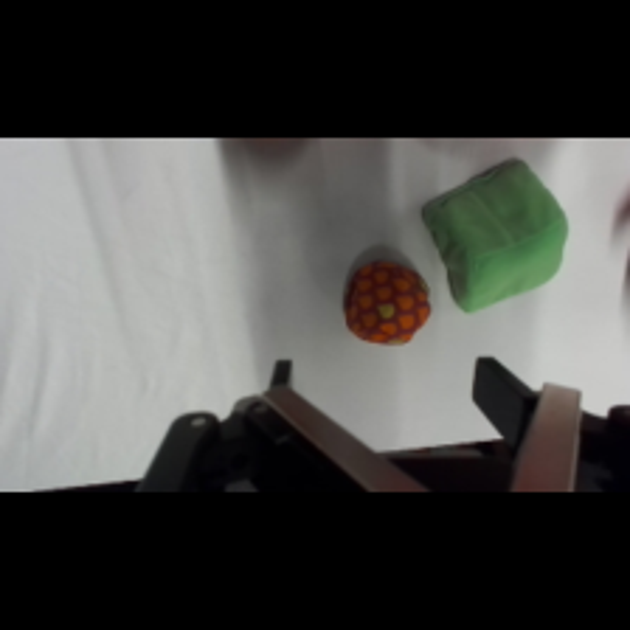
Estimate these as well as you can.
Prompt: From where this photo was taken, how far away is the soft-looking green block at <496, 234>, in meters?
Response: About 0.247 meters from the camera.

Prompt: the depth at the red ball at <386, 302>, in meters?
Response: 0.244 meters or so.

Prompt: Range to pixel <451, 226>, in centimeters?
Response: The camera is 25.9 centimeters from pixel <451, 226>.

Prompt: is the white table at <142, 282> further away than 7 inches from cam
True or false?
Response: True.

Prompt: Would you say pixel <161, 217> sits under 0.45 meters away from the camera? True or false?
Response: True.

